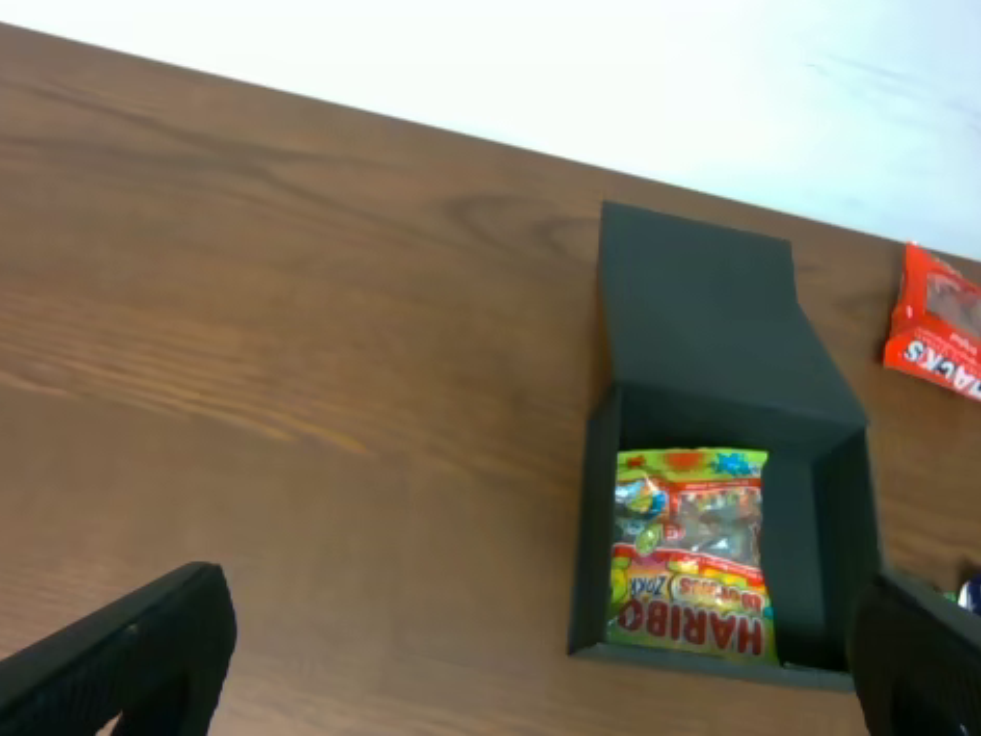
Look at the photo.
[request] Determine the axial distance between the fingertips and the box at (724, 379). Reply in plain English.
[reply] That'd be 38.3 centimeters.
[request] left/right distance from the fingertips to the box
Reply in plain English.
[reply] My estimate is 14.2 centimeters right.
